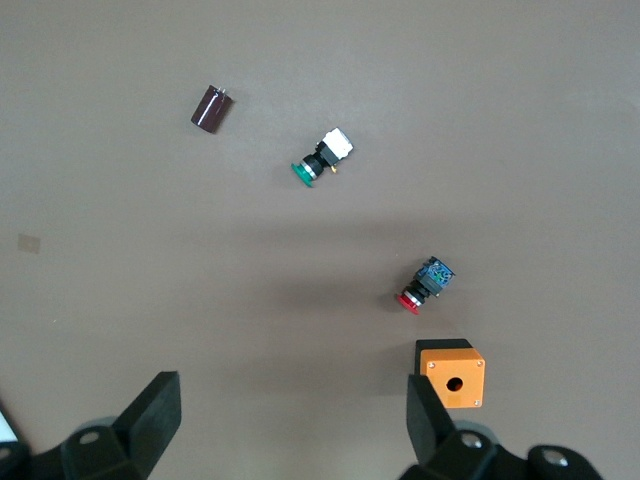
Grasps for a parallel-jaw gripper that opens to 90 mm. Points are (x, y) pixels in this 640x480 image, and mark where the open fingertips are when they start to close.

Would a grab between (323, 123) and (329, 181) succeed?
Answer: Yes

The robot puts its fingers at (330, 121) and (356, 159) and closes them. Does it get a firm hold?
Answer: Yes

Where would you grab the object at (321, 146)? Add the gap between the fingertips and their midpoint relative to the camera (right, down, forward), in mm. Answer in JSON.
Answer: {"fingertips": [[308, 141], [339, 177]], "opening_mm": 61, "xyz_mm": [2, -106, 505]}

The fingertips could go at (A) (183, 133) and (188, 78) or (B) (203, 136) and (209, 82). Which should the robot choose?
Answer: B

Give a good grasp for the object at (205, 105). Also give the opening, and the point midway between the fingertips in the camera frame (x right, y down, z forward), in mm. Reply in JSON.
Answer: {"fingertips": [[196, 99], [230, 121]], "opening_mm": 51, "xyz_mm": [-139, -167, 493]}

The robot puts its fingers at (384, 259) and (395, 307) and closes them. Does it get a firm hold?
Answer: No

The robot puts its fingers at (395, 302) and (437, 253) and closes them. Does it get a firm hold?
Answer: Yes

